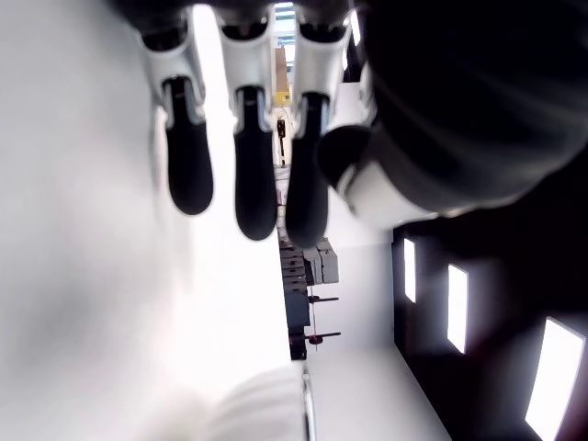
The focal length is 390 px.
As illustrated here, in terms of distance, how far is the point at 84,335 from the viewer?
0.058 meters

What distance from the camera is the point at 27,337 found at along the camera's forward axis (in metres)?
0.042

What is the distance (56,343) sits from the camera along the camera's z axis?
49mm

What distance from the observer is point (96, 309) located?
0.064 metres

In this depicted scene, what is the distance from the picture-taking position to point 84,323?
59 millimetres

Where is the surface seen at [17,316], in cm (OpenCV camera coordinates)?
(-3.8, 1.2, 4.1)

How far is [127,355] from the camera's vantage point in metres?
0.074

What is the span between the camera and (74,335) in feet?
0.181

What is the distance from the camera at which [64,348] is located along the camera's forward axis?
51mm

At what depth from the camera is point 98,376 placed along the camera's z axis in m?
0.061
